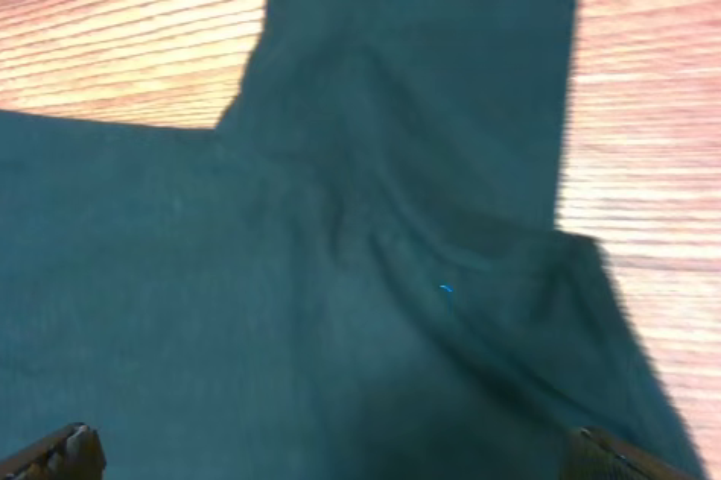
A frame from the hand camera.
Looking down the gripper's axis, the fingertips are behind the dark cloth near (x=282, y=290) by 144 mm.
The side offset from the fingertips to the dark cloth works out to 24 mm to the left.
